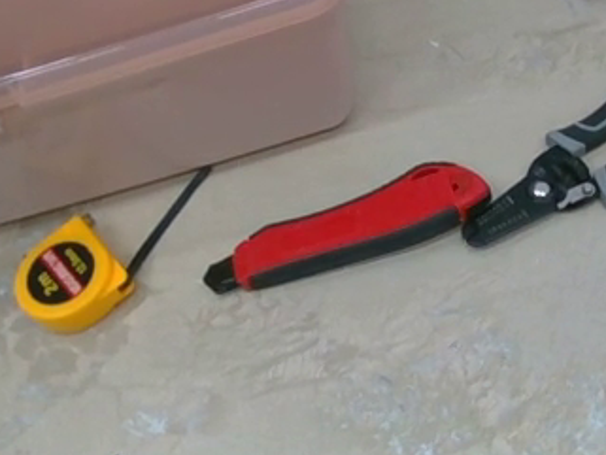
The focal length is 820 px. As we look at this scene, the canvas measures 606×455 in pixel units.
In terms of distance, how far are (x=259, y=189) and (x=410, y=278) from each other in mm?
110

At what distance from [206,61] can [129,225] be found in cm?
12.5

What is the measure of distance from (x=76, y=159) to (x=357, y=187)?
0.515 ft

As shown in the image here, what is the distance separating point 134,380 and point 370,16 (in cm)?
27.6

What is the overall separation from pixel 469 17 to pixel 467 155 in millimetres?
107

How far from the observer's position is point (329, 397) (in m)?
0.412

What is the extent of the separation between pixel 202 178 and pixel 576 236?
0.726 feet

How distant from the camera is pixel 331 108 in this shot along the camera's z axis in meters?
0.475

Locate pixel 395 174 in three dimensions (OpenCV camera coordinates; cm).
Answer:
(5.4, -3.0, 47.3)

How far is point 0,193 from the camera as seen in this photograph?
1.581 feet

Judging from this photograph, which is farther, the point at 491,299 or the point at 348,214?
the point at 348,214

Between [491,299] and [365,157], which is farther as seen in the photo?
[365,157]

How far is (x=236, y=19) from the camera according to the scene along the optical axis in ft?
1.315

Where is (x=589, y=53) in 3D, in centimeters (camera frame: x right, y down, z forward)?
(17.3, -10.5, 48.6)

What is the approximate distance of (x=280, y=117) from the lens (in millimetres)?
472

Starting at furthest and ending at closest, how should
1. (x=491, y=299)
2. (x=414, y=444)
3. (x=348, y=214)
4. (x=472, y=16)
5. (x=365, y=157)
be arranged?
(x=472, y=16) > (x=365, y=157) > (x=348, y=214) > (x=491, y=299) > (x=414, y=444)

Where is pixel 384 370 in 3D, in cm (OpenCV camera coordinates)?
(4.2, 7.3, 41.3)

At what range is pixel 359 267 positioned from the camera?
1.469ft

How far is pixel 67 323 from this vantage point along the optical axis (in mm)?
458

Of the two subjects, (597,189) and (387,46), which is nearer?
(597,189)

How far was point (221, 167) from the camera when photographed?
50.5 cm

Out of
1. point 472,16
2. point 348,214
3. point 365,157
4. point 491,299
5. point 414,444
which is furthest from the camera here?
point 472,16

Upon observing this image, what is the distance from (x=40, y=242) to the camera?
1.583 ft
